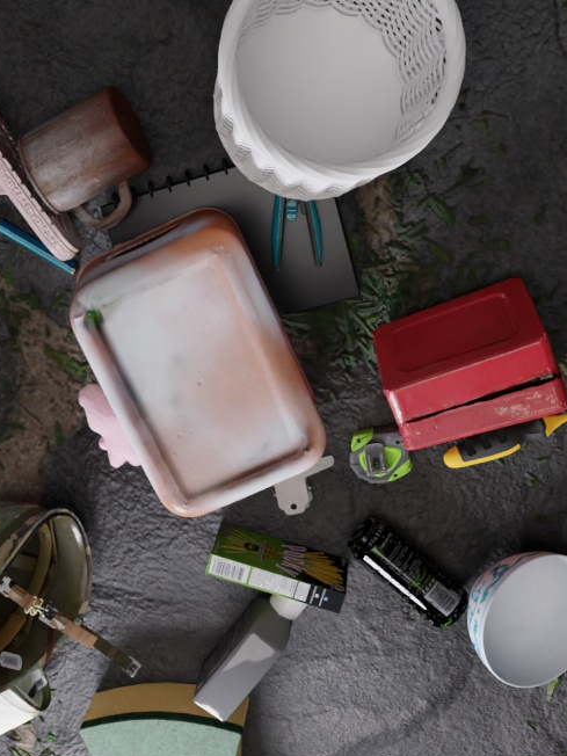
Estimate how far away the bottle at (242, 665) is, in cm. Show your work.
Edges: (291, 599), (206, 712)
Physical size: about 16.0 cm
Size in pixels = sqrt((291 - 206)^2 + (712 - 599)^2) = 141 px
Focal length: about 1060 px
Depth = focal length * physical size / size in pixels = 1060 * 16.0 / 141 = 120.3 cm
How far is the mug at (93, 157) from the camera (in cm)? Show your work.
Edges: (31, 180), (139, 120)
Physical size: about 12.2 cm
Size in pixels = sqrt((139 - 31)^2 + (180 - 120)^2) = 124 px
Depth = focal length * physical size / size in pixels = 1060 * 12.2 / 124 = 104.3 cm
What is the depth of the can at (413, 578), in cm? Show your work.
Edges: (356, 528), (460, 616)
Physical size: about 14.7 cm
Size in pixels = sqrt((460 - 356)^2 + (616 - 528)^2) = 136 px
Depth = focal length * physical size / size in pixels = 1060 * 14.7 / 136 = 114.6 cm
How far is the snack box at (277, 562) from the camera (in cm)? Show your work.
Edges: (212, 547), (346, 588)
Physical size: about 15.3 cm
Size in pixels = sqrt((346 - 212)^2 + (588 - 547)^2) = 140 px
Depth = focal length * physical size / size in pixels = 1060 * 15.3 / 140 = 115.8 cm
